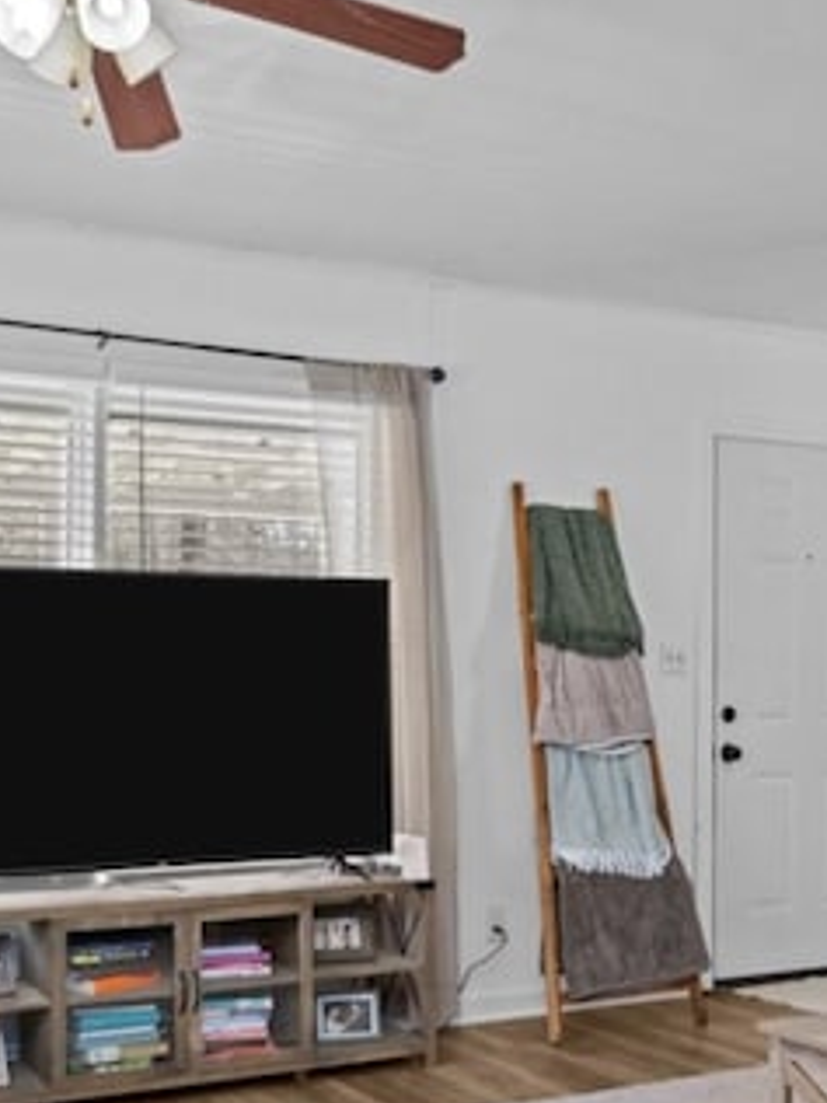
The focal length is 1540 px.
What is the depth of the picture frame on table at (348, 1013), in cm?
459.4
